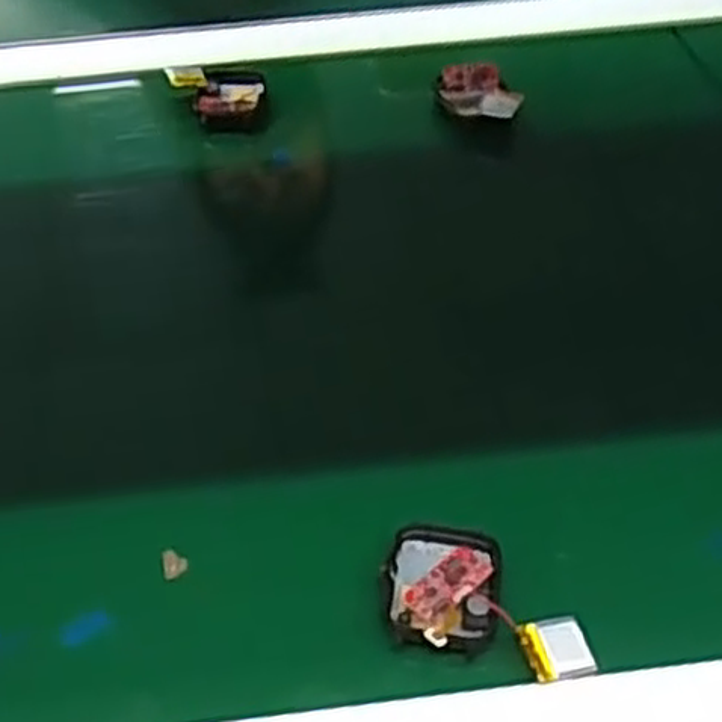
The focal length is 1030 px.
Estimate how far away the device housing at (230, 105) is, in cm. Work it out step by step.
Edges: (192, 102), (267, 102)
Physical size ≈ 4.2 cm
Apparent size = 267 - 192 = 75 px
Distance = focal length × physical size / apparent size = 1030 × 4.2 / 75 = 57.7 cm
